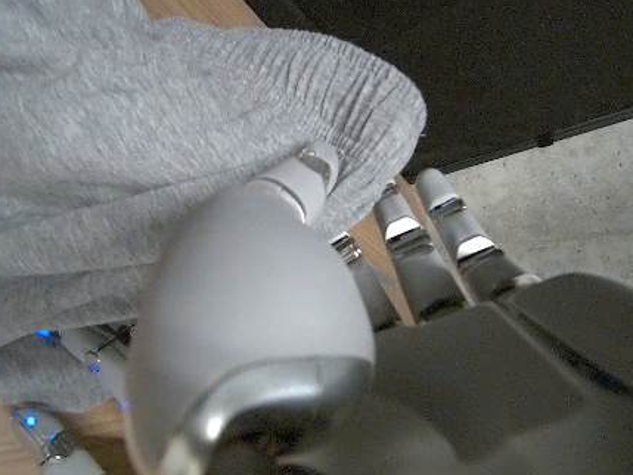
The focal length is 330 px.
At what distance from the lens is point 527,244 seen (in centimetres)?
82.5

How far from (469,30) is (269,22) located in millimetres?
281

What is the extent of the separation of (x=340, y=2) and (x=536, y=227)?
675 mm

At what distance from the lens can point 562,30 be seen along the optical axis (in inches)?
19.44

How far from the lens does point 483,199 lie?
3.003 ft

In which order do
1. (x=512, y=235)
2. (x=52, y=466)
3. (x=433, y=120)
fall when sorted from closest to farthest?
(x=52, y=466), (x=433, y=120), (x=512, y=235)

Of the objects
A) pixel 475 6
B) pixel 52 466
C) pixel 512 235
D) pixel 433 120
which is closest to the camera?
pixel 52 466

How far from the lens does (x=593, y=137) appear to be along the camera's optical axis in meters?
0.794

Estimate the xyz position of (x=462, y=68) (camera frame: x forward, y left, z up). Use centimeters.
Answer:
(55.2, -23.0, 24.6)

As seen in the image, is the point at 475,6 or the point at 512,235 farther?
the point at 512,235

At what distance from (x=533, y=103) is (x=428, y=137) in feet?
0.594

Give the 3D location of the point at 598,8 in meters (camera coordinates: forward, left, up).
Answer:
(0.464, -0.361, 0.271)

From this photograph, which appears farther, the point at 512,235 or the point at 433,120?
the point at 512,235

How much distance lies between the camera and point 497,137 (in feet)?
2.391

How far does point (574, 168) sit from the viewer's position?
0.804m

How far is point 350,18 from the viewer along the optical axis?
46.2 cm

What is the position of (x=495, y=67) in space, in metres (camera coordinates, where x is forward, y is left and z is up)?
(0.551, -0.280, 0.246)

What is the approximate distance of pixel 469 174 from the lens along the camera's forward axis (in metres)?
0.952

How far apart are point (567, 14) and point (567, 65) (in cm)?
10.5

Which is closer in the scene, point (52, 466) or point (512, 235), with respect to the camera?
point (52, 466)

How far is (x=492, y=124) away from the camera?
27.04 inches

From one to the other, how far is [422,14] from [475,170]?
0.573m

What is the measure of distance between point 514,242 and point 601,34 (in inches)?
17.57
